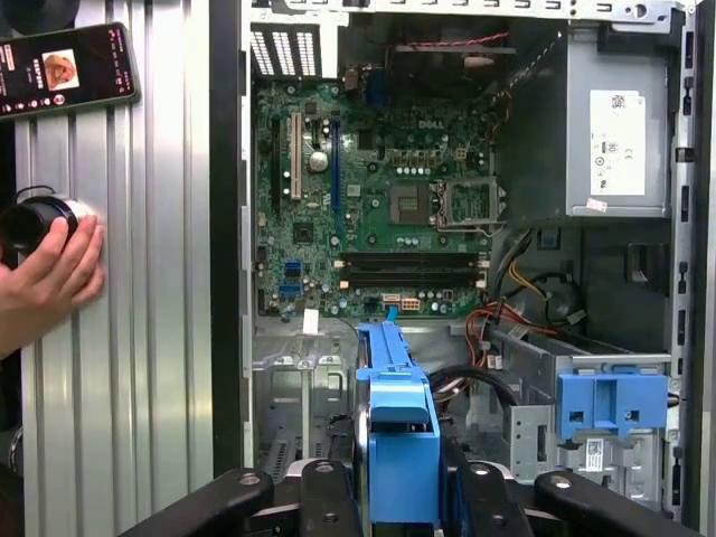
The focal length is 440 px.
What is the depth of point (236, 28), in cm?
30.0
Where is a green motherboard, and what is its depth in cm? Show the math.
Position in the image: (378, 209)
Endpoints: (377, 105), (377, 313)
Size in pixels = 313 - 105 = 208 px
Actual size ≈ 21.8 cm
Depth = focal length · actual size / size in pixels = 440 · 21.8 / 208 = 46.1 cm
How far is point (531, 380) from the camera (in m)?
0.370
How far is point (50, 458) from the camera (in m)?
0.465
